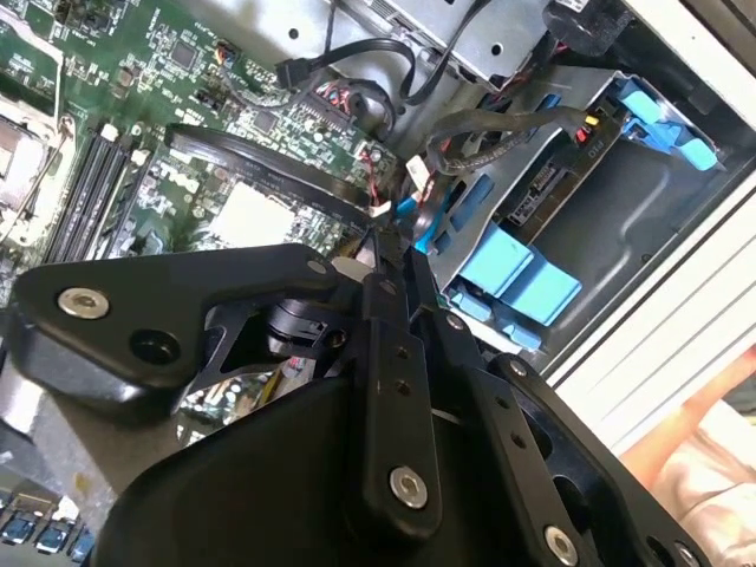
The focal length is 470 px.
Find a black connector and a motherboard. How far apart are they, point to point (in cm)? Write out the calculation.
Black connector: at (292, 71), depth ≈ 26.0 cm
Motherboard: at (98, 73), depth ≈ 27.8 cm
Gap across the image ≈ 12.0 cm
Depth gap = 27.8 - 26.0 = 1.8 cm
Straight-line distance = √(gap across the image² + depth gap²) = √(12.0² + 1.8²) = 12.1 cm
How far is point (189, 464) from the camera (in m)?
0.061
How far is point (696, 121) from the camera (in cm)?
18.3
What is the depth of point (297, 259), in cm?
10.8
